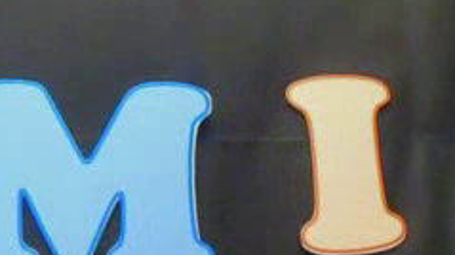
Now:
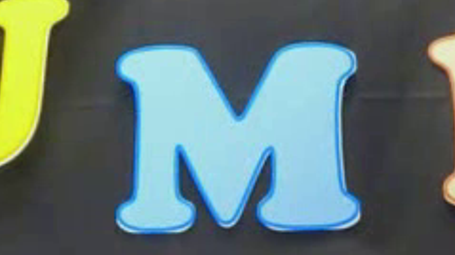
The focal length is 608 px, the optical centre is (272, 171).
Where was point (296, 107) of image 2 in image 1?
[147, 150]
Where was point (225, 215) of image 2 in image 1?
out of view
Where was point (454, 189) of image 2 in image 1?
[311, 236]
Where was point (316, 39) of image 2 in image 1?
[171, 77]
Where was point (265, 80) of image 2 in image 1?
[116, 121]
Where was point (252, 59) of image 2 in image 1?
[102, 98]
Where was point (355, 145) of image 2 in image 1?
[208, 191]
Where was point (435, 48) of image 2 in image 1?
[293, 90]
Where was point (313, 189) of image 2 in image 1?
[165, 236]
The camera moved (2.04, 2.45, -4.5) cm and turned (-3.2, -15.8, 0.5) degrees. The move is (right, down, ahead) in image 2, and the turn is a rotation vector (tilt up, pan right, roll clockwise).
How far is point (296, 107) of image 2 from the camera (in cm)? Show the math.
In image 1: (147, 150)
Lens distortion: too large to triangulate
Depth ≈ 84.7 cm
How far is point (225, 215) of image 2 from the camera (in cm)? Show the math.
In image 1: out of view, so can't triangulate
Depth ≈ 82.8 cm
